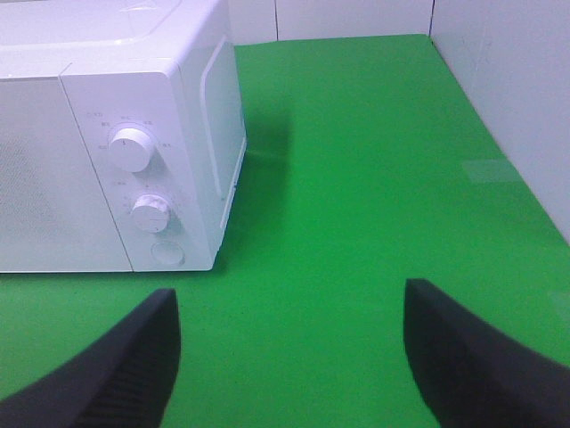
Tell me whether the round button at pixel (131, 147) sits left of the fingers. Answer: Yes.
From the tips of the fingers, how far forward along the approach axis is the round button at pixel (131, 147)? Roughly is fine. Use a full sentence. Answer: Projected onto the approach axis, the distance from the fingertips to the round button at pixel (131, 147) comes to 0.28 m.
